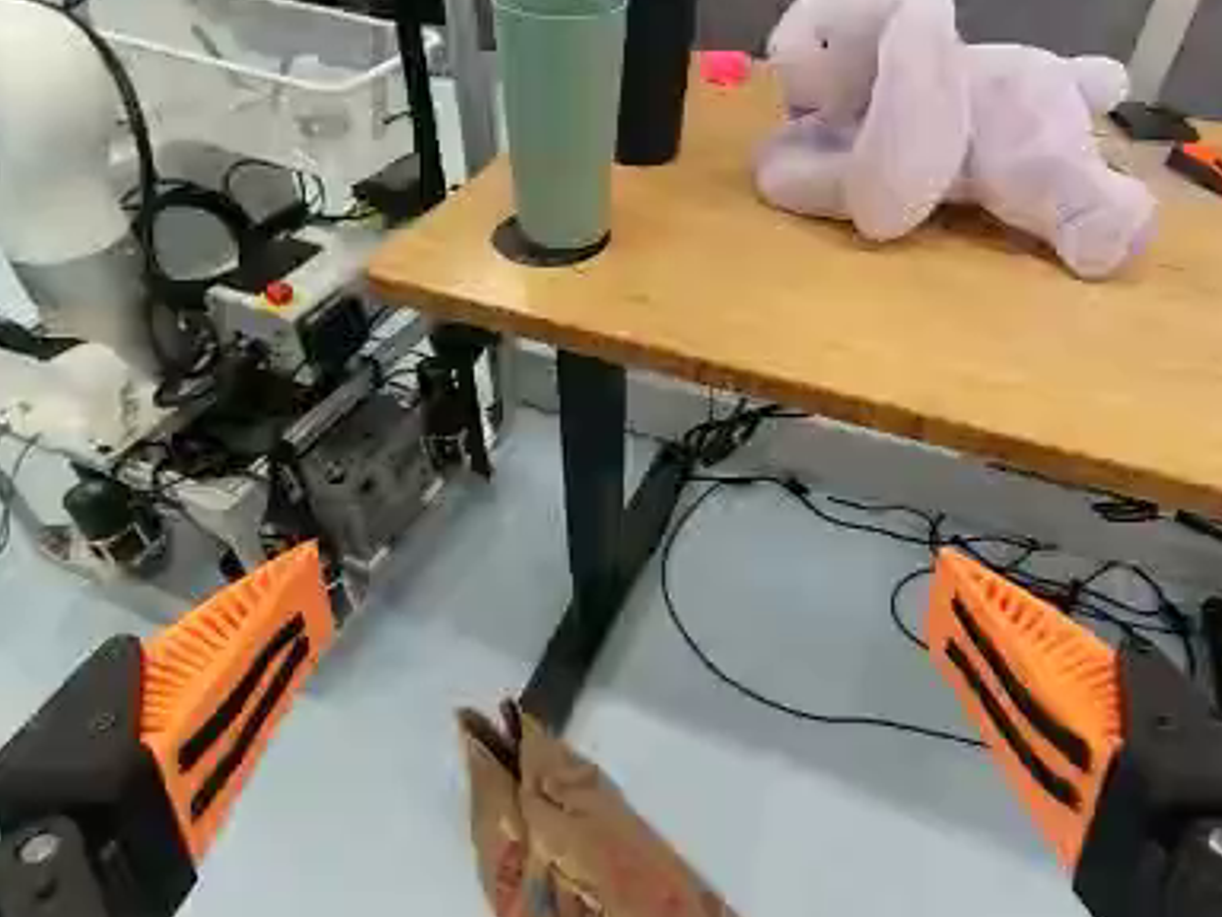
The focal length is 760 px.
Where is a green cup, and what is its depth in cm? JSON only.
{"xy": [558, 30], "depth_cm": 45.4}
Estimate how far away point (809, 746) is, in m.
1.003
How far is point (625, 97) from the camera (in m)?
0.636
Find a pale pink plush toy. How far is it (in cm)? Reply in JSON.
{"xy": [911, 119], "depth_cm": 51.3}
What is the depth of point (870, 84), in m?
0.532
